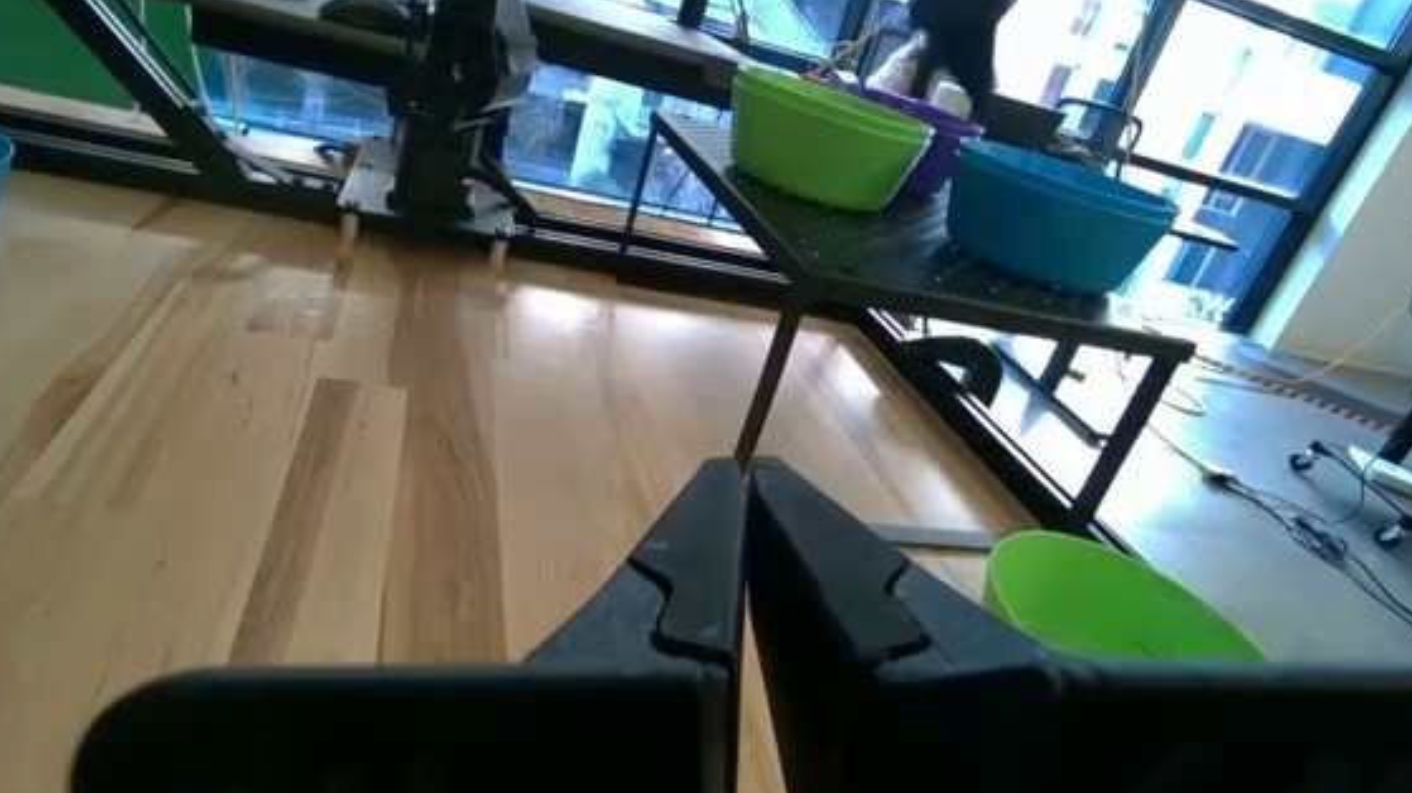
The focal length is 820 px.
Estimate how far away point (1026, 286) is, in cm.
41.8
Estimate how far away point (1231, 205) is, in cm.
433.9
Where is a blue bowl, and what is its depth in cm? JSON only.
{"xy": [1057, 231], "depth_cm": 41.2}
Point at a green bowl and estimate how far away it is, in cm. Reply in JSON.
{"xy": [822, 155], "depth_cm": 44.0}
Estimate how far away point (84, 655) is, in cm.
24.7
